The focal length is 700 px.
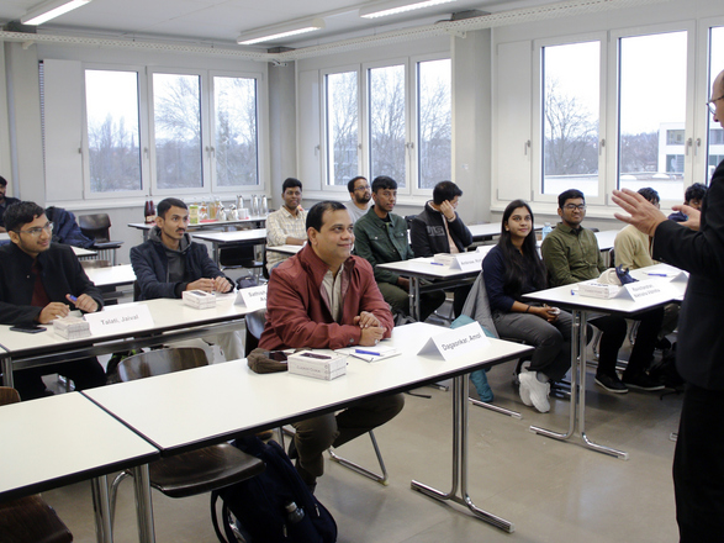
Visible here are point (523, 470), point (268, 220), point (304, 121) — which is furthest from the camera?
point (304, 121)

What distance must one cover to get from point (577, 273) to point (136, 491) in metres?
3.26

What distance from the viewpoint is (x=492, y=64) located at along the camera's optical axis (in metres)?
8.00

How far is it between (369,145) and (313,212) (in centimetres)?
712

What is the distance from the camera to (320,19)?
7.92 metres

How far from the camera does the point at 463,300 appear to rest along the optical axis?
189 inches

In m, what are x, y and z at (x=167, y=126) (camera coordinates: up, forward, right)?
(2.04, 9.87, -2.74)

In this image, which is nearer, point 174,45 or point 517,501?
point 517,501

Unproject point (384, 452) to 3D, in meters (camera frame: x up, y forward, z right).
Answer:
(-0.88, 3.38, 0.11)

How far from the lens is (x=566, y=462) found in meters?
3.23

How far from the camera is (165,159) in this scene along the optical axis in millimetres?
9911

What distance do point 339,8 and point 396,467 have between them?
5923 mm

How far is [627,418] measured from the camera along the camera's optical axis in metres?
3.76

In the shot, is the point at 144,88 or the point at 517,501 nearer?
the point at 517,501

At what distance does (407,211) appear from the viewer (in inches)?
362

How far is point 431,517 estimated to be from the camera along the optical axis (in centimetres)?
275

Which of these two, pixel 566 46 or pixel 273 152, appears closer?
pixel 566 46

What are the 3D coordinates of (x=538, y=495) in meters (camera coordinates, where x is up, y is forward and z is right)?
(-0.94, 2.90, 0.74)

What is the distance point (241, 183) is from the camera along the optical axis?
10.8m

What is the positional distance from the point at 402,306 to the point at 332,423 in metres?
2.24

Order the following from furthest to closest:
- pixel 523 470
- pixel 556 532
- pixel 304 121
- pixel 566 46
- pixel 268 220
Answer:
pixel 304 121
pixel 566 46
pixel 268 220
pixel 523 470
pixel 556 532

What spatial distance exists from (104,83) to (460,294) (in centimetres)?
664

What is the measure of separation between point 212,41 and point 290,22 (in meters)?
2.06
